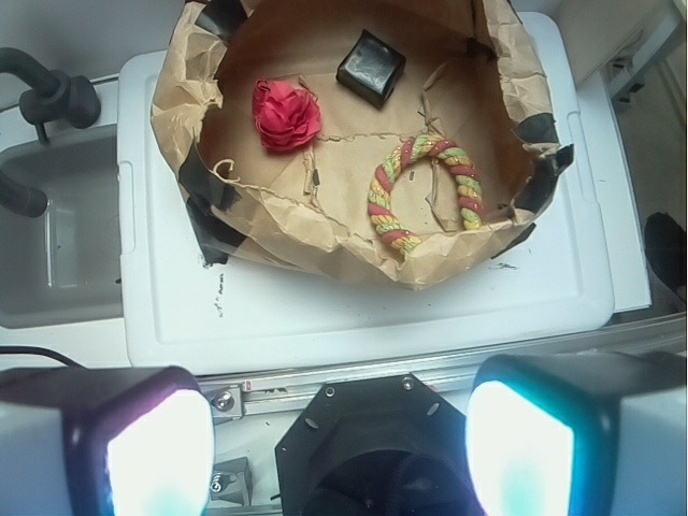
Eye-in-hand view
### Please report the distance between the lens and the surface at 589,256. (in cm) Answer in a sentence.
The surface at 589,256 is at a depth of 29.1 centimeters.

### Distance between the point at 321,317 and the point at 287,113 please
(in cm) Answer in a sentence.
The 3D distance between the point at 321,317 and the point at 287,113 comes to 16.2 centimeters.

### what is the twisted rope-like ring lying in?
it's lying in the brown paper container with the torn, taped edges.

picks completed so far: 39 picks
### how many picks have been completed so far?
39 picks

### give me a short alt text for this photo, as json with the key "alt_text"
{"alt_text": "view from above of a taped brown paper container holding a few small objects, beside a grey sink"}

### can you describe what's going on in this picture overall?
an open brown paper bag or paper-lined container with black tape on its edges sits on a white plastic surface, with a few small items inside. a grey sink and dark tap are off to the left. two glowing gripper fingers and some dark hardware show along the bottom.

